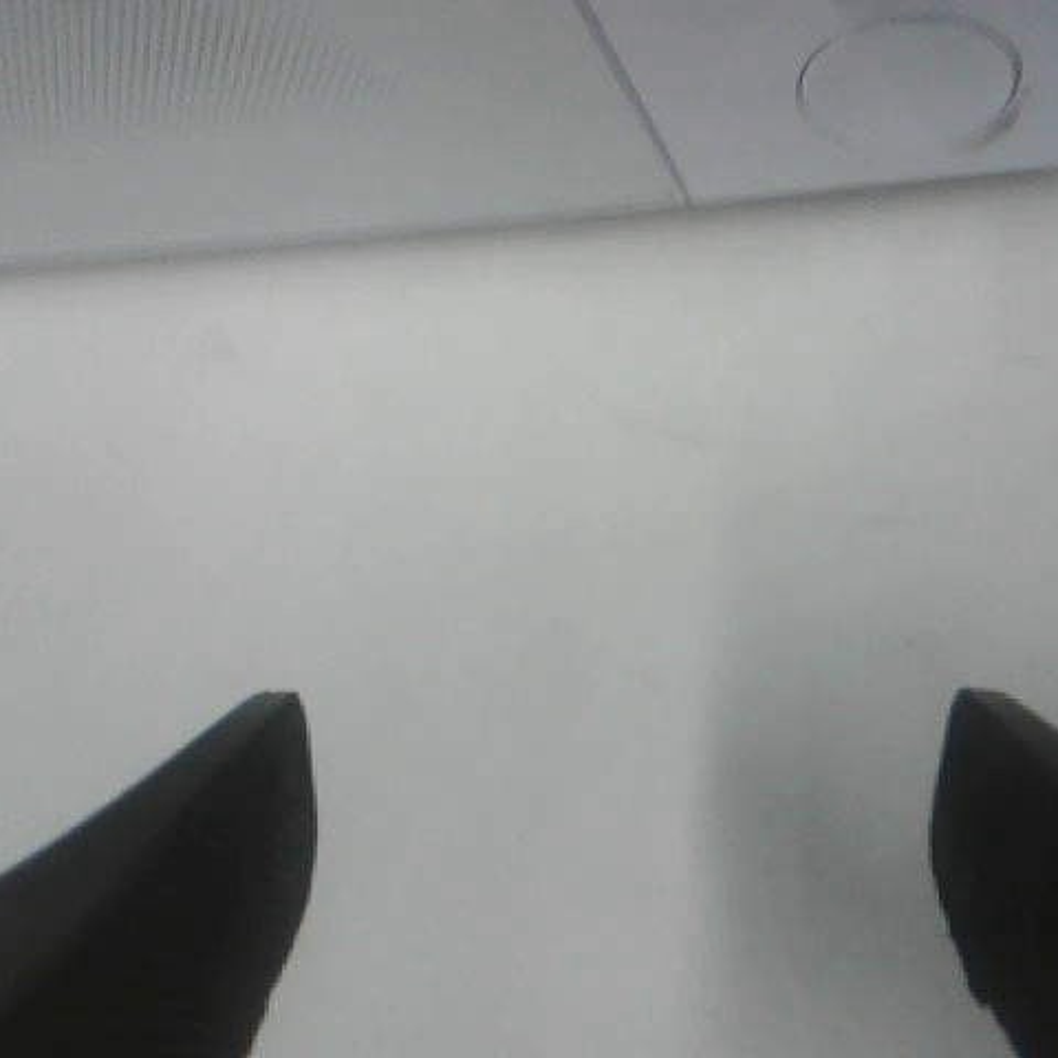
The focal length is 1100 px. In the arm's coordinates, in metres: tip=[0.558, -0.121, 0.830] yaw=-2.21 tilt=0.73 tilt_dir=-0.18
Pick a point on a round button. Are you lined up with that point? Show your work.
Round button: at (909, 87)
Spot straight below the gripper: (784, 784)
Error right in the image ≈ 0.033 m
Error up in the image ≈ 0.109 m
Image right, in the arm's axes = (cos(yaw), sin(yaw)) = (cos(-2.21), sin(-2.21)) = (-0.597, -0.803)
Image up, in the arm's axes = (-sin(yaw), cos(yaw)) = (0.803, -0.597)
Move = error right × image right + error up × image up = 0.033 × (-0.597, -0.803) + 0.109 × (0.803, -0.597) = (0.068, -0.092) m
Target = tip + move = (0.558, -0.121) + (0.068, -0.092) = (0.626, -0.213) m
Length of the move = √(0.068² + (-0.092)²) = 0.114 m
Lined up (within 0.02 m)? 0.114 ≥ 0.02, so no
